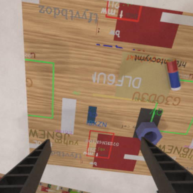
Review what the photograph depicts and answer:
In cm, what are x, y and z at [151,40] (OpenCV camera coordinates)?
(8.6, -8.7, 21.6)

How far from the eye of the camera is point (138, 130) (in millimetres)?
267

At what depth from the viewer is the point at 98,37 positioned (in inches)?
8.46

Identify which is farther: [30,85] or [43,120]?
[43,120]

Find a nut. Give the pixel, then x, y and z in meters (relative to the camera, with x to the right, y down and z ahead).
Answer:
[147,128], at (0.092, 0.057, 0.250)

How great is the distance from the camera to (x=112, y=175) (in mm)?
322

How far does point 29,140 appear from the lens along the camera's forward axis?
0.286m

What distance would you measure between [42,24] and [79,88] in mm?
115

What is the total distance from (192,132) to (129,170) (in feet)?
0.514

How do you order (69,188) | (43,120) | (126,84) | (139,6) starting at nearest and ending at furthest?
(139,6) < (126,84) < (43,120) < (69,188)

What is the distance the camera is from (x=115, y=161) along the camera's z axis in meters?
0.304

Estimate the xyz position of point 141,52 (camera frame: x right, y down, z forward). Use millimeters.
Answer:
(73, -70, 223)

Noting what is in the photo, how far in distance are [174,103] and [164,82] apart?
0.153ft

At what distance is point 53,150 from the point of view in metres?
0.295

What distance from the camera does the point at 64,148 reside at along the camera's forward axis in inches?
11.56

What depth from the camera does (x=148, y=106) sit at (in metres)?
0.256

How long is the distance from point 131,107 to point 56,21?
18.9 centimetres

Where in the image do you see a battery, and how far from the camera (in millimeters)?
(173,74), 221 millimeters

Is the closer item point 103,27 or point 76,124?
point 103,27
